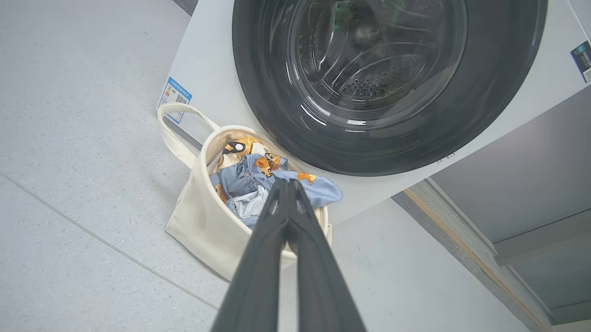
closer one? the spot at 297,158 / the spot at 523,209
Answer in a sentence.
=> When the spot at 297,158 and the spot at 523,209 are compared by distance to the camera, the closer is the spot at 297,158.
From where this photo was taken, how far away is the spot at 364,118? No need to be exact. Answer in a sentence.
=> The distance from the camera to the spot at 364,118 comes out to 49 centimetres.
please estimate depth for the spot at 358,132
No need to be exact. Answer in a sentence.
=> Seen from the camera, the spot at 358,132 lies at a depth of 50 centimetres.
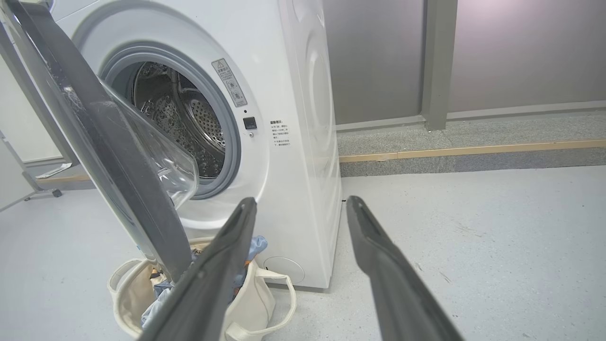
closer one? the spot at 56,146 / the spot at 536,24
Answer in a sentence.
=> When the spot at 56,146 and the spot at 536,24 are compared by distance to the camera, the closer is the spot at 536,24.
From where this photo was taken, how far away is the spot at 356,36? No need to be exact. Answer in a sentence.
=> The distance from the camera to the spot at 356,36 comes out to 117 centimetres.
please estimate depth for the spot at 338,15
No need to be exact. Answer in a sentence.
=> Seen from the camera, the spot at 338,15 lies at a depth of 114 centimetres.
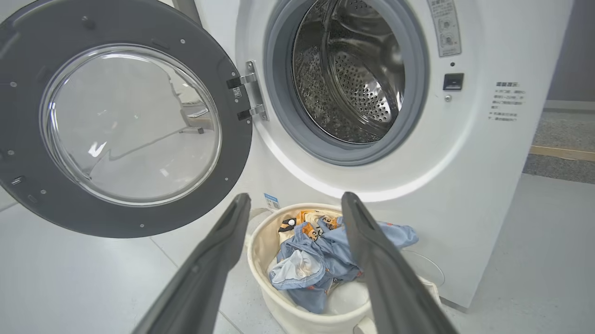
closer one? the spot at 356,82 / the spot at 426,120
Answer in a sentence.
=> When the spot at 356,82 and the spot at 426,120 are compared by distance to the camera, the closer is the spot at 426,120.
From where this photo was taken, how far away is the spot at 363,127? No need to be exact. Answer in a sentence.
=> The distance from the camera to the spot at 363,127 comes out to 77 centimetres.
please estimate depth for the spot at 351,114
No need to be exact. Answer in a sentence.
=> Seen from the camera, the spot at 351,114 lies at a depth of 78 centimetres.
